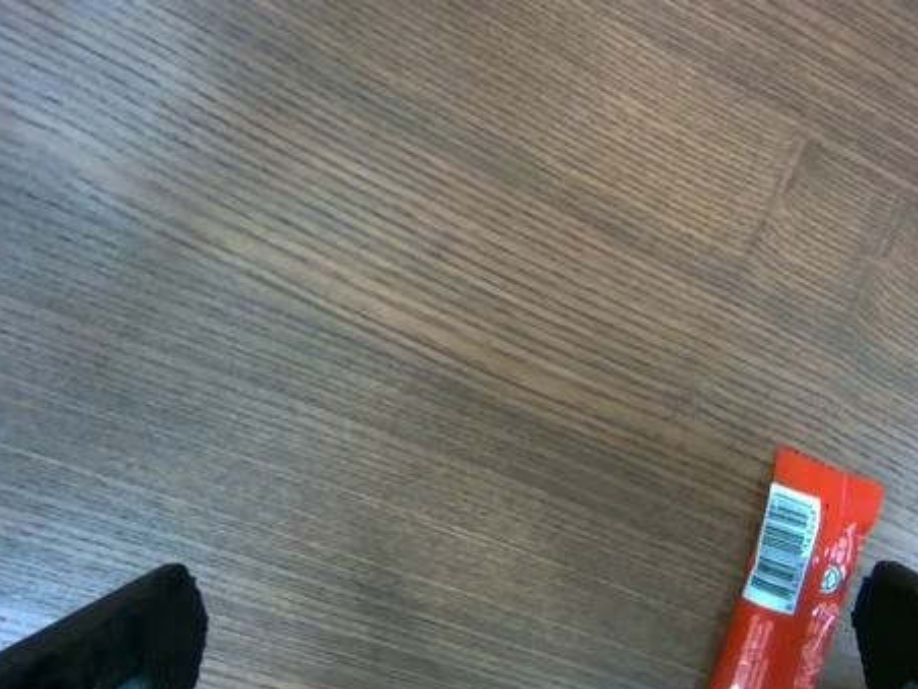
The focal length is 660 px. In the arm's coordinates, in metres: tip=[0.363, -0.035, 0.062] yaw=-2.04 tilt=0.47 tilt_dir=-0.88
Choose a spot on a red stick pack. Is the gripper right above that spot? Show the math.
Red stick pack: pixel (823, 500)
Going straight down, the gripper lands at: (473, 491)
Offset right in the picture ≈ 0.097 m
Offset up in the picture ≈ -0.006 m
Picture right, in the arm's axes = (cos(yaw), sin(yaw)) = (cos(-2.04), sin(-2.04)) = (-0.452, -0.892)
Picture up, in the arm's axes = (-sin(yaw), cos(yaw)) = (0.892, -0.452)
Move = offset right × picture right + offset up × picture up = 0.097 × (-0.452, -0.892) + (-0.006) × (0.892, -0.452) = (-0.049, -0.084) m
Target = tip + move = (0.363, -0.035) + (-0.049, -0.084) = (0.314, -0.119) m
Distance to move = √((-0.049)² + (-0.084)²) = 0.097 m
Lined up (within 0.02 m)? 0.097 ≥ 0.02, so no
